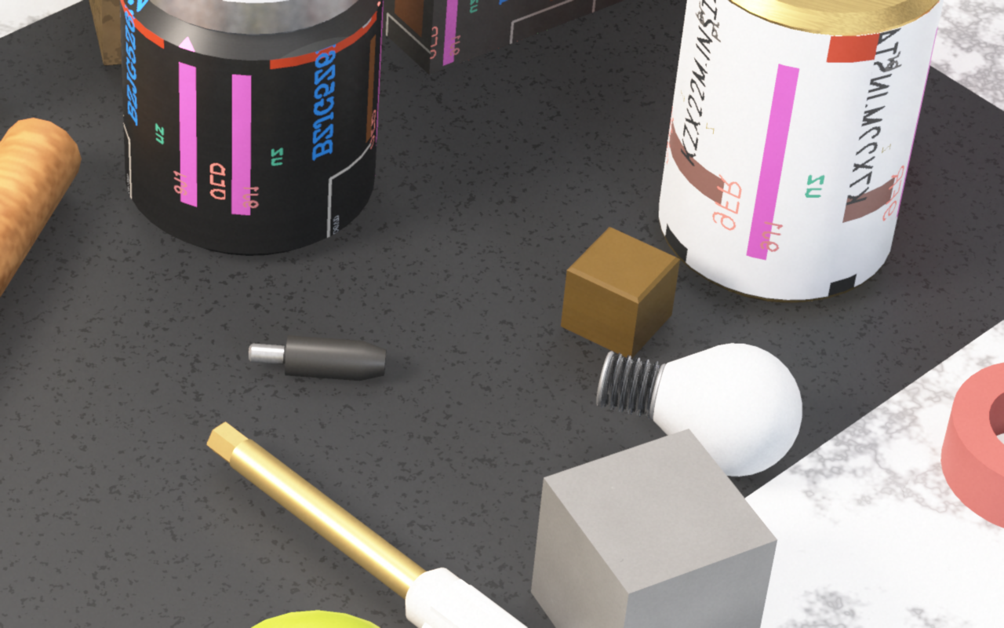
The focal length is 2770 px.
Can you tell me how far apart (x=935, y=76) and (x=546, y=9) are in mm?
135

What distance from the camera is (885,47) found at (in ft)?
2.578

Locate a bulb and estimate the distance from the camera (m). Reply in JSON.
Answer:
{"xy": [713, 402], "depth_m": 0.771}

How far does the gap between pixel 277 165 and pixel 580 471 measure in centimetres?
15.3

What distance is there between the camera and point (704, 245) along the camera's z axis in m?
0.844

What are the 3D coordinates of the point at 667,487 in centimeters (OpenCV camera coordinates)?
(4.4, 4.5, 72.7)

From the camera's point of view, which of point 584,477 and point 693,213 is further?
point 693,213

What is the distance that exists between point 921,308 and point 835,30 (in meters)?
0.115

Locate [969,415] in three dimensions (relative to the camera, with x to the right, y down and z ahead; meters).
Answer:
(0.134, 0.029, 0.793)

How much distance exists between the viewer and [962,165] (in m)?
0.908

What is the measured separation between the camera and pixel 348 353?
2.643 ft

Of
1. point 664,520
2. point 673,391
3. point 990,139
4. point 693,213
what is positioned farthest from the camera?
point 990,139

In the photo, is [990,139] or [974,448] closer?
[974,448]

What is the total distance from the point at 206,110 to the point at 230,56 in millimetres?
22

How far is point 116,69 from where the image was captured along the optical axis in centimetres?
91.6

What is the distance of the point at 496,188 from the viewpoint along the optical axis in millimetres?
883

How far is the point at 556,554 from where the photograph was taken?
0.733m

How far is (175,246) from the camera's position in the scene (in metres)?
0.852
